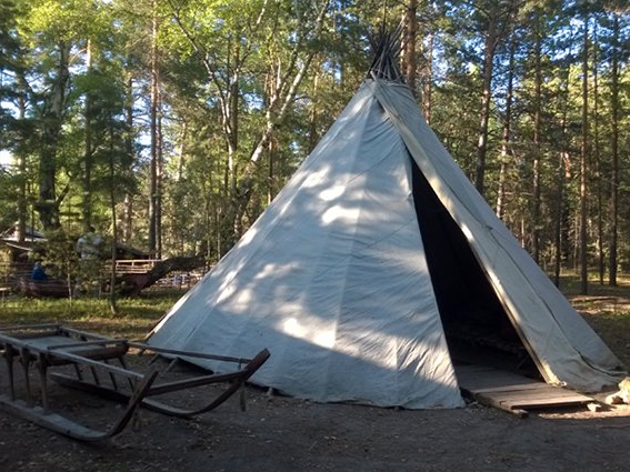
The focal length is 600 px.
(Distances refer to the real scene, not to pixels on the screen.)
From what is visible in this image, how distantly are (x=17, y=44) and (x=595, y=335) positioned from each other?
16.2 meters

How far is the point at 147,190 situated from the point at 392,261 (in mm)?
35873

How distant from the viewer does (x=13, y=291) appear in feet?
71.0

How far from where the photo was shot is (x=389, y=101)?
8.95 meters

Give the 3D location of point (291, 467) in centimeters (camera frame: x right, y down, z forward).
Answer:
(-18, 181, 472)

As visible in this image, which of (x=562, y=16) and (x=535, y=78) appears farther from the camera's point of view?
(x=535, y=78)

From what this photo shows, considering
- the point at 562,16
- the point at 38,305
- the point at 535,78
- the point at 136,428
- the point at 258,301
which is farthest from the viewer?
the point at 535,78

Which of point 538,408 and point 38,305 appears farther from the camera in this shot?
point 38,305

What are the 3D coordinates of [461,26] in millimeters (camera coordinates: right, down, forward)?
(4846, -6941, 19994)

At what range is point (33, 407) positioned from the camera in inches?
231

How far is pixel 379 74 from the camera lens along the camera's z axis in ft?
31.4

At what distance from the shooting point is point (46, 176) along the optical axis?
76.0ft

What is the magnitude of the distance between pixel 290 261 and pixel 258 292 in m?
0.57

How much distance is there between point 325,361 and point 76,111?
71.2ft

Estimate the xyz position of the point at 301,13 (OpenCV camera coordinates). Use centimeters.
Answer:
(-41, -686, 1862)

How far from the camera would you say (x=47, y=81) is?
1033 inches

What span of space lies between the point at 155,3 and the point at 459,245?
13.5 m

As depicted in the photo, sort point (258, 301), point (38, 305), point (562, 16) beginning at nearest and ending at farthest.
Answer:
point (258, 301) < point (562, 16) < point (38, 305)

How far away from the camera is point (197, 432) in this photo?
18.0 ft

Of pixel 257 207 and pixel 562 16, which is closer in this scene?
pixel 562 16

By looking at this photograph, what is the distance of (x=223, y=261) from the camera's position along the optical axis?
9.00m

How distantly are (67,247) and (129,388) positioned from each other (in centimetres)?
825

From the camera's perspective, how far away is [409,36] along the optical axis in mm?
12728
